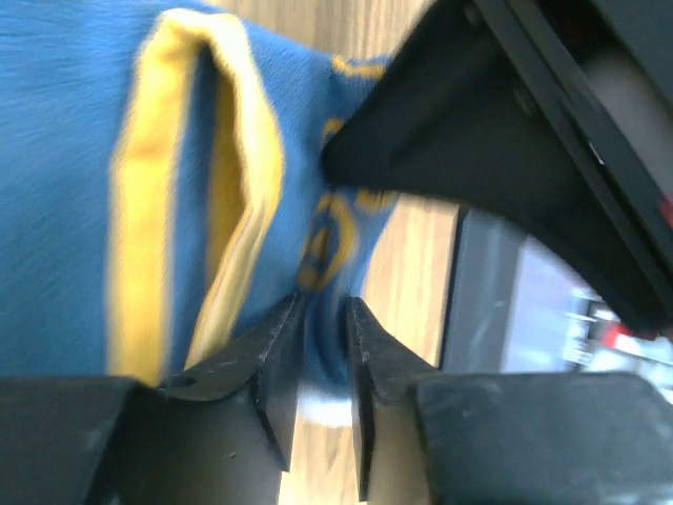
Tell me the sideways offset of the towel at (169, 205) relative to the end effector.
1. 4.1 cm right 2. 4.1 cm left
2
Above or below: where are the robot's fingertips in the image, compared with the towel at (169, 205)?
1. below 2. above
1
